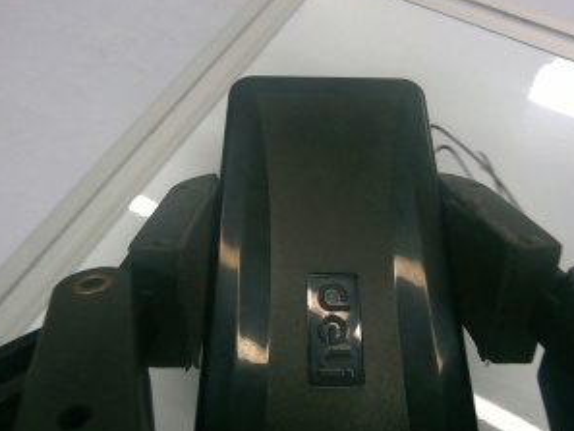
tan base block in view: 0.
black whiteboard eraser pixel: 325,269
